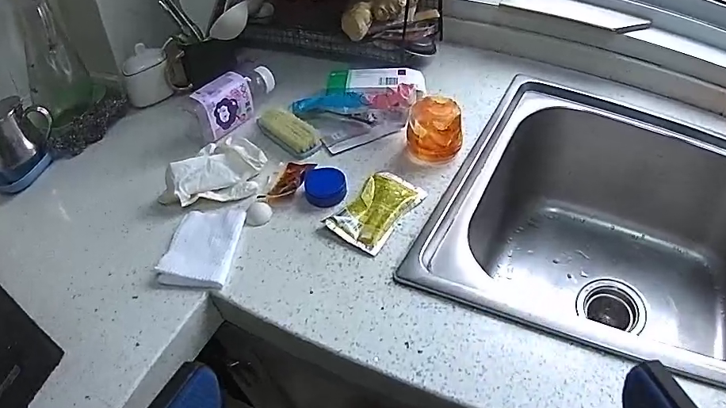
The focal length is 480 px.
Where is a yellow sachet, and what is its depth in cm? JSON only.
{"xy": [375, 211], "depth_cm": 47.0}
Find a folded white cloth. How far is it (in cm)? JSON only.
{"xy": [202, 249], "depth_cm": 43.8}
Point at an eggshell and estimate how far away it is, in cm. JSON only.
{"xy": [260, 213], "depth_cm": 46.8}
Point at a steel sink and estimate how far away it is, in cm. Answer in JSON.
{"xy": [632, 225], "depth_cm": 70.8}
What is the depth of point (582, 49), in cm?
67.0
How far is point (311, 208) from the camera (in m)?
0.484
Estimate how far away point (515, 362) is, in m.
0.364
